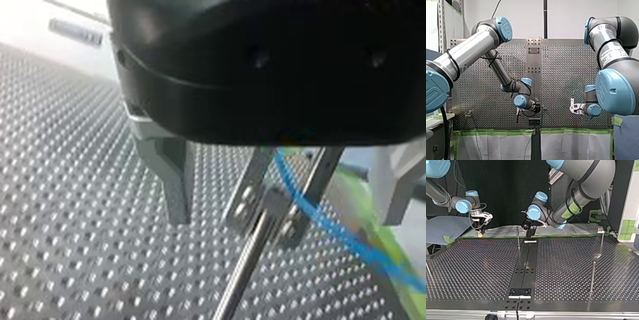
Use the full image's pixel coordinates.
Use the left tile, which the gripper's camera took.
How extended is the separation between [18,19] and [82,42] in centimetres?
14.5

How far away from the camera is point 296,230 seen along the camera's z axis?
0.197m

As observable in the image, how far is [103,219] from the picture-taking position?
394 millimetres

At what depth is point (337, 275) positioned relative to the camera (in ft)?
1.472

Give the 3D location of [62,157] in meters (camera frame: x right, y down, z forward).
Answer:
(-0.133, -0.002, 0.478)

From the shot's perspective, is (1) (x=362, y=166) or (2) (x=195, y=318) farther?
(1) (x=362, y=166)

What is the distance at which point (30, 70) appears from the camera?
2.353 ft

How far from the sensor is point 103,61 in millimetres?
1273

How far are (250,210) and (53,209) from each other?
0.741ft

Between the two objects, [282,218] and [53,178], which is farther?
[53,178]

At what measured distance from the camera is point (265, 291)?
0.378 metres

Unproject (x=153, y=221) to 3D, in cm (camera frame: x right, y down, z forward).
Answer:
(-4.7, 4.9, 42.0)

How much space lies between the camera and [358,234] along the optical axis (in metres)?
0.570

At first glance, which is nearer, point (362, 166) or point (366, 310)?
point (366, 310)

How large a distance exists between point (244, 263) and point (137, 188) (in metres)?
0.282

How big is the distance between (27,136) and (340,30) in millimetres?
460

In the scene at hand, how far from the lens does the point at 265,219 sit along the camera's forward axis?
198 millimetres
